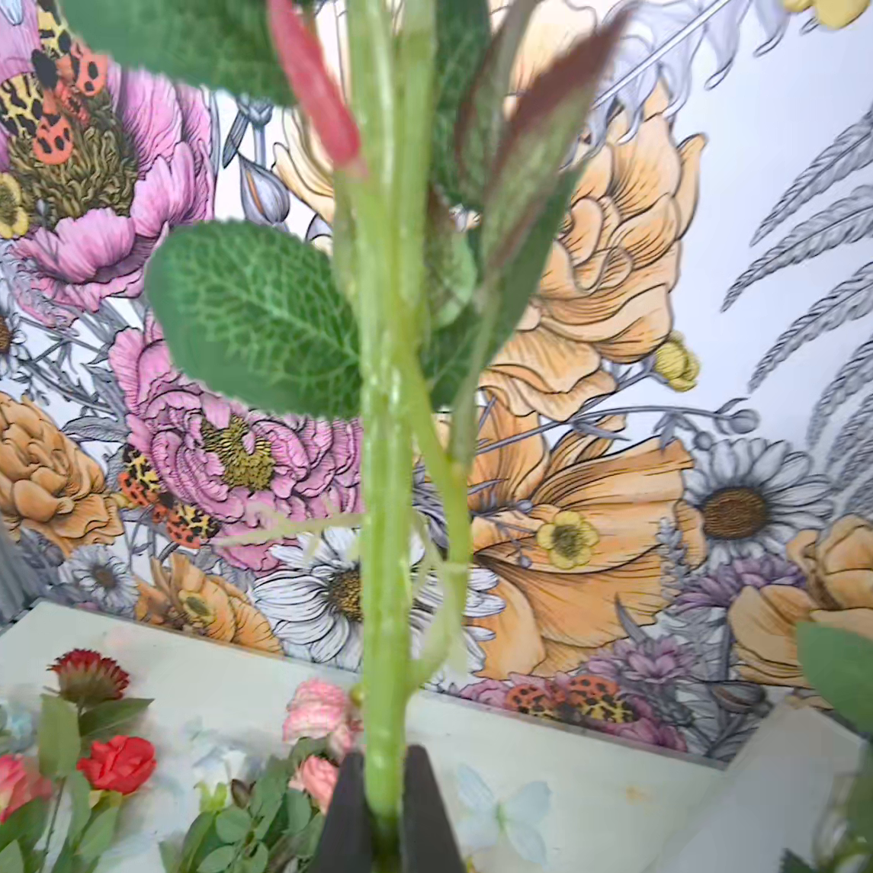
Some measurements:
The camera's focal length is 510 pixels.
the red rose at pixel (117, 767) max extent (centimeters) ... 8.0
